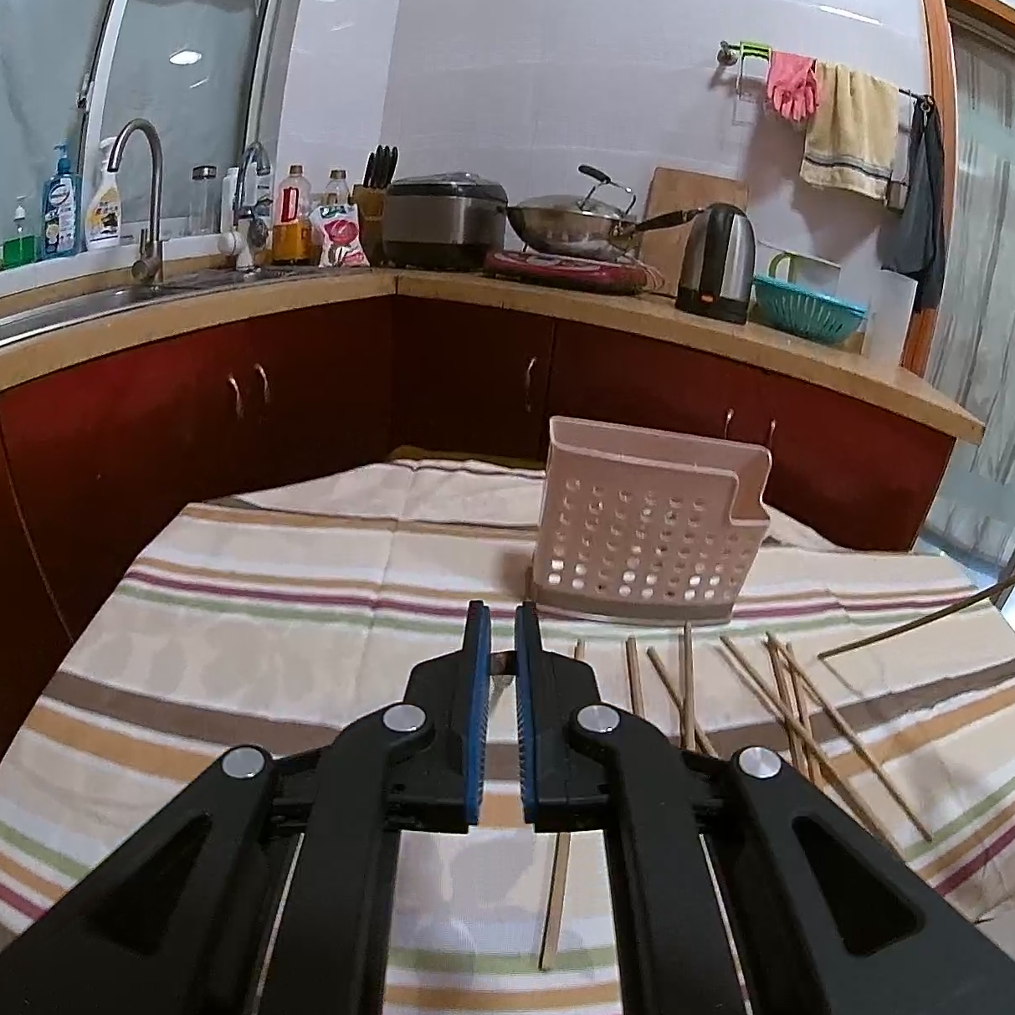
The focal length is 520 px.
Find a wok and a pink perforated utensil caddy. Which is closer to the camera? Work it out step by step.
Wok: at (571, 223), depth: about 95.8 cm
Pink perforated utensil caddy: at (647, 537), depth: about 37.0 cm
Compare the depths: 37.0 < 95.8
Closer to the camera: pink perforated utensil caddy
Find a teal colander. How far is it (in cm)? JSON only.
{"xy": [810, 307], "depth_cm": 87.6}
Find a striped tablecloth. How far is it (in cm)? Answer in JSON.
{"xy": [253, 604], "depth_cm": 37.8}
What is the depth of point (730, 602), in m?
0.408
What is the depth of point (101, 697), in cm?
25.9
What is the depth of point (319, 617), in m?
0.378
